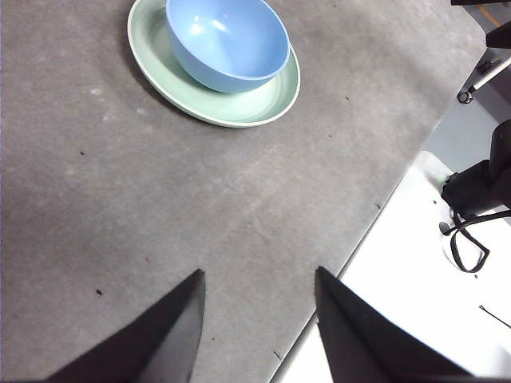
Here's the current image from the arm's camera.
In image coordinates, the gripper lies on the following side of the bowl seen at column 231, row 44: right.
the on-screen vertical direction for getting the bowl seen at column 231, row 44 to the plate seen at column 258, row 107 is down
